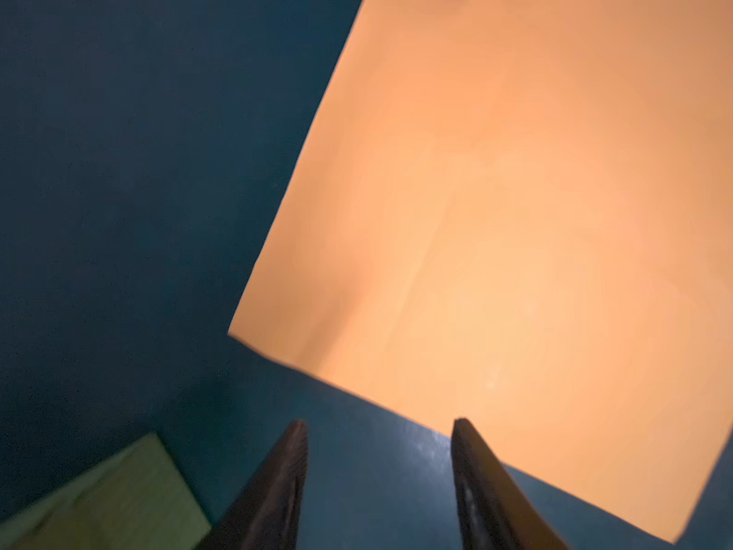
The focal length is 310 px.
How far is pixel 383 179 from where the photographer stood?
0.529 ft

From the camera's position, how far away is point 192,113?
0.531 feet

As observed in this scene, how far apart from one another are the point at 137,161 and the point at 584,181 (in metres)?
0.237

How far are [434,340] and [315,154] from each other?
113 millimetres

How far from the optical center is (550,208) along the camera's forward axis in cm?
16.1

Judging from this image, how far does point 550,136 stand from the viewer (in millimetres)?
158

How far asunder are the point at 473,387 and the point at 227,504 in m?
0.149

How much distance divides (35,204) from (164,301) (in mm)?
80

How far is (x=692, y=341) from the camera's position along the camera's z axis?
0.547 ft

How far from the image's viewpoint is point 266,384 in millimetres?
171

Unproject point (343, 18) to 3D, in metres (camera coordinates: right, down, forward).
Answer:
(-0.012, -0.124, 0.157)

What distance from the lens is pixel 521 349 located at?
0.167 meters

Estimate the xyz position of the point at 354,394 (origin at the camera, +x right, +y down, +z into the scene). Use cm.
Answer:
(-0.6, 6.2, 17.1)

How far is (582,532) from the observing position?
17.6 centimetres

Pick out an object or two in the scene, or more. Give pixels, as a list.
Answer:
- box (110, 499)
